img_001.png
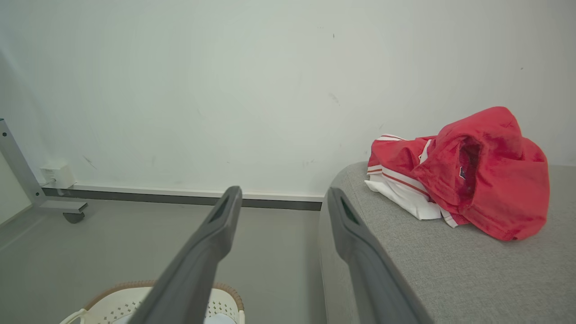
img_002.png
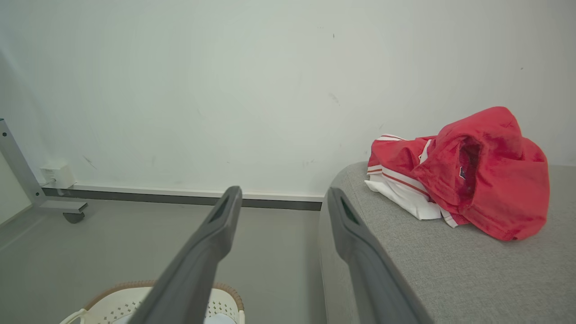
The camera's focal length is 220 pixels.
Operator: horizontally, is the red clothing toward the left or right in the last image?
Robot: right
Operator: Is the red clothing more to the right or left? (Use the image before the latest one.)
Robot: right
